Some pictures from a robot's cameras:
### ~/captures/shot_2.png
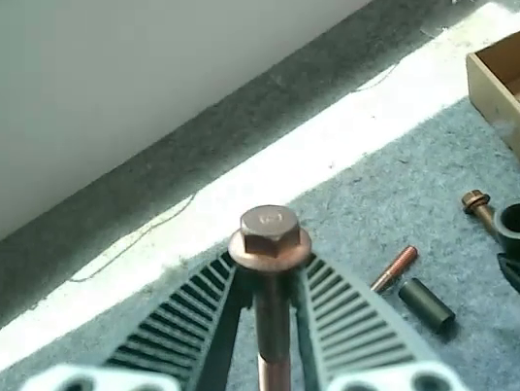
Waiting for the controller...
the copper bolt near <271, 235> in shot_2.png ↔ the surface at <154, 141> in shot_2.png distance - 45cm
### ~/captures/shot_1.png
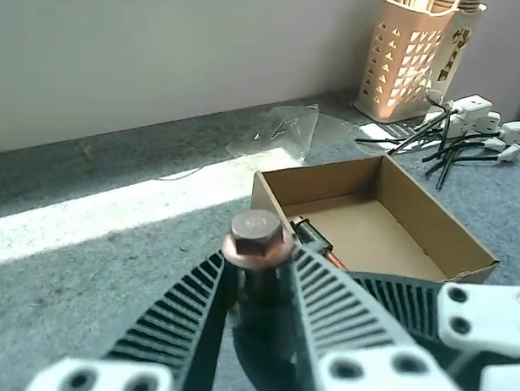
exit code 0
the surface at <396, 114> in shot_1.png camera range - 61cm
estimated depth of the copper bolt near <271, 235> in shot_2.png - 10cm
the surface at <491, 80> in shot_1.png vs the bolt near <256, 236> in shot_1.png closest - the bolt near <256, 236> in shot_1.png
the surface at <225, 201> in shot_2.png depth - 43cm
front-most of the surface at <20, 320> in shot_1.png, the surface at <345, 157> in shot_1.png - the surface at <20, 320> in shot_1.png
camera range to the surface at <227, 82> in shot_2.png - 51cm
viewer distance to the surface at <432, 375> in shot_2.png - 7cm
